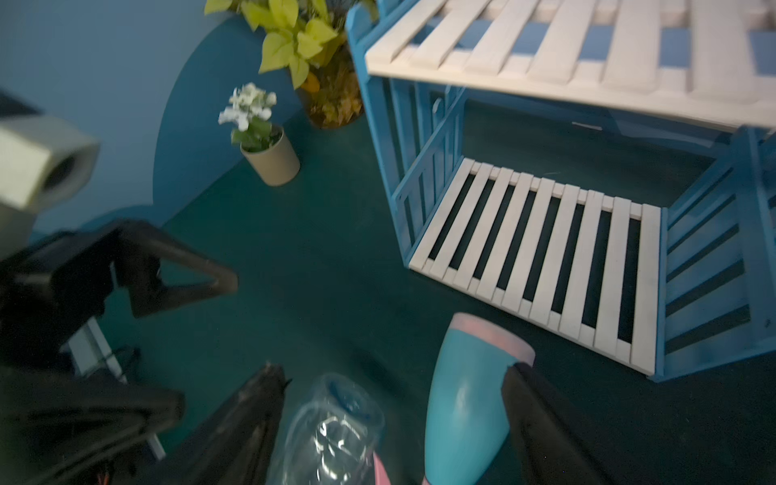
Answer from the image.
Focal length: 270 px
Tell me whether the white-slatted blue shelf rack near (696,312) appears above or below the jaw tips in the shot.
above
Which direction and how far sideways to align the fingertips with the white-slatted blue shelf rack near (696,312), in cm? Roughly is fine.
29 right
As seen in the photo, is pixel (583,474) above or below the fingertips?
below
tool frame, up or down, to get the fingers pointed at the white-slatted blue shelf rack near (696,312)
down
